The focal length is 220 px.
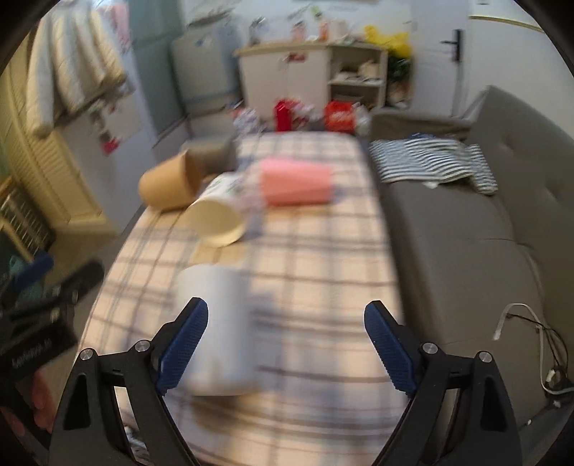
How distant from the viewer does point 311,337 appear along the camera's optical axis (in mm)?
197

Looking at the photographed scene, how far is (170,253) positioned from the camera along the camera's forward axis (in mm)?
280

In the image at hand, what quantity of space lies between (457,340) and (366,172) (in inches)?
15.94

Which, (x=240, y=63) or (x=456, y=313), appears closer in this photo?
(x=456, y=313)

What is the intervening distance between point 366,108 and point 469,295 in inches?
75.97

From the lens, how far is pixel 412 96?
4.897 feet

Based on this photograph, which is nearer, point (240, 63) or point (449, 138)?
point (449, 138)

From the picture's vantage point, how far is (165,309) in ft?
0.739

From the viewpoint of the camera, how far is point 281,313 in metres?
0.217

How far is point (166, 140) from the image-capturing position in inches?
59.10

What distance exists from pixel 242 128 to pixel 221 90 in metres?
0.414

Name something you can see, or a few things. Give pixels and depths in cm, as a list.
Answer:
- checked cloth (347, 239): 27.2 cm
- plaid table (305, 258): 25.8 cm
- floral paper cup (219, 219): 26.2 cm
- pink cup (296, 181): 28.5 cm
- grey sofa (466, 222): 53.1 cm
- grey cup (212, 154): 35.8 cm

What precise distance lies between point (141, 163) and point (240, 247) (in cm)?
145.5

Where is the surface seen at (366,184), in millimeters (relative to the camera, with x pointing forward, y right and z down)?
(342, 131, -93)

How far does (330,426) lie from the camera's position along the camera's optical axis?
0.453ft

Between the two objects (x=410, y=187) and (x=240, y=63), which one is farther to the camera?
(x=240, y=63)

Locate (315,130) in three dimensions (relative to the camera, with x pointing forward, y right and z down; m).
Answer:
(1.767, 0.250, -0.968)

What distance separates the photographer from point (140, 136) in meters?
1.168
